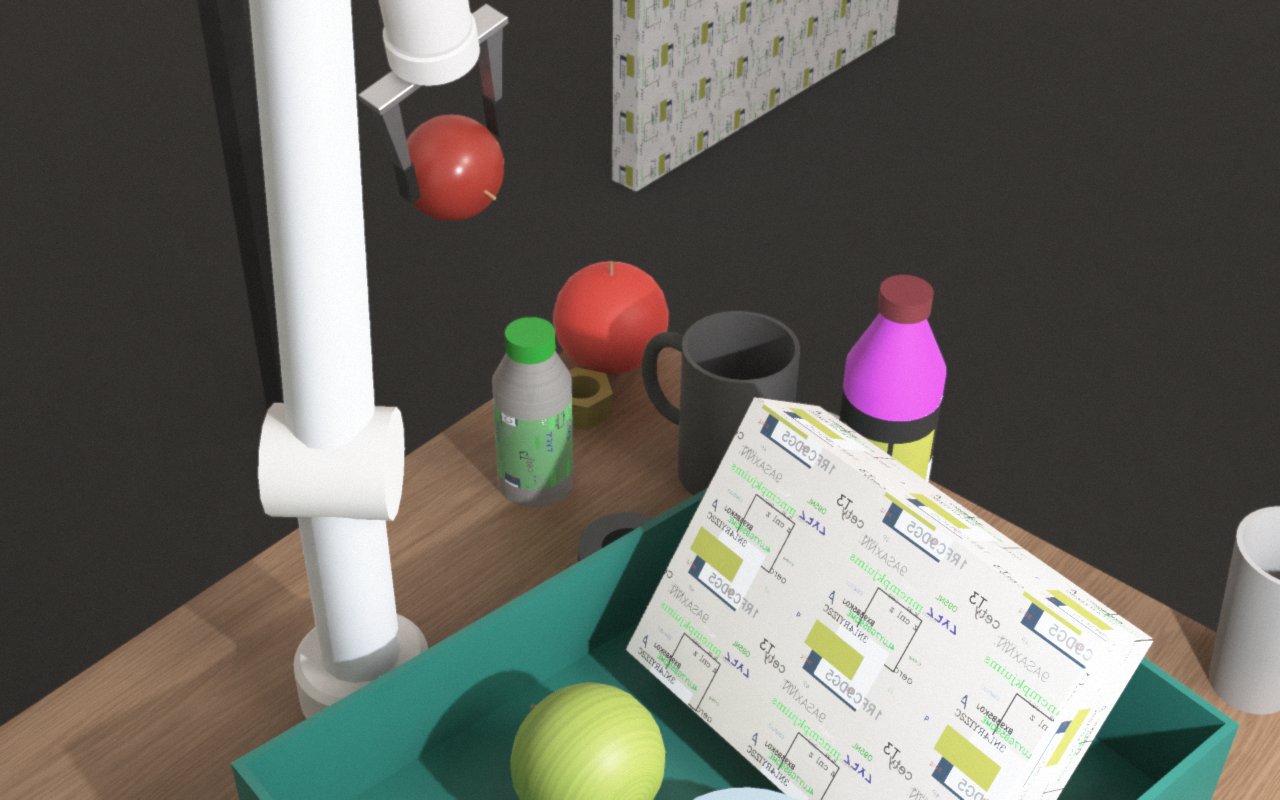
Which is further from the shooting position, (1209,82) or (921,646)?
(1209,82)

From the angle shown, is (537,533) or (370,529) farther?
(537,533)

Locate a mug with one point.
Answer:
(715, 396)

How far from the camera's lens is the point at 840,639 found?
822 mm

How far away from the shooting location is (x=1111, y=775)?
2.915 feet

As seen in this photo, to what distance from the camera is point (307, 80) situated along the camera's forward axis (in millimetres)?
709

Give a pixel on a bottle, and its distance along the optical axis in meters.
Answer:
[533,416], 1.002 meters

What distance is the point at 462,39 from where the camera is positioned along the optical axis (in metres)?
1.095

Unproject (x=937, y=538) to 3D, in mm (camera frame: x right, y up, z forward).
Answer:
(143, -67, 792)

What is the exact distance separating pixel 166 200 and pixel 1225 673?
2.251 metres

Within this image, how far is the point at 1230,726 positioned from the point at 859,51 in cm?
254.5

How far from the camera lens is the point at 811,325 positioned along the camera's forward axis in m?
2.551

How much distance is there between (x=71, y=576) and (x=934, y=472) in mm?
1161

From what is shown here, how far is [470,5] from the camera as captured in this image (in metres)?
3.385

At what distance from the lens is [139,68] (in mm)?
3161

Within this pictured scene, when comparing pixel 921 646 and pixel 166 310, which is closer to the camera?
pixel 921 646

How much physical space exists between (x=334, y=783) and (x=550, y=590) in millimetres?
151

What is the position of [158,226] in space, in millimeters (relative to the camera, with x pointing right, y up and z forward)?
(-802, 289, 2741)

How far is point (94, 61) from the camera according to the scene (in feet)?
10.433
